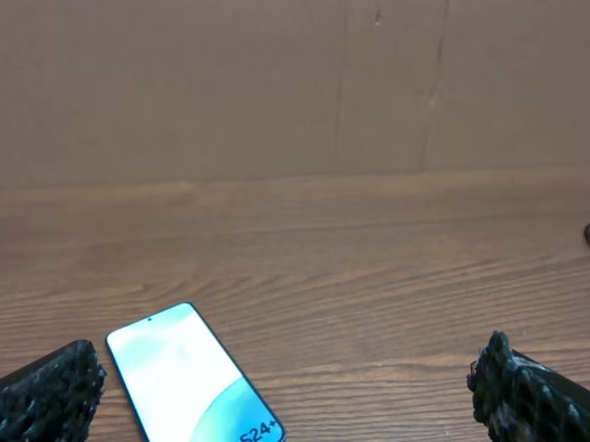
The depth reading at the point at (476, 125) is 63.4 centimeters.
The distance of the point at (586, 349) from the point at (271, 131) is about 45.1 centimeters.
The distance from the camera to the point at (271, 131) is 59.2 centimeters.
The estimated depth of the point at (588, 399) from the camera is 6.7 centimeters.
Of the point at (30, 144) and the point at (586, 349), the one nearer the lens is the point at (586, 349).
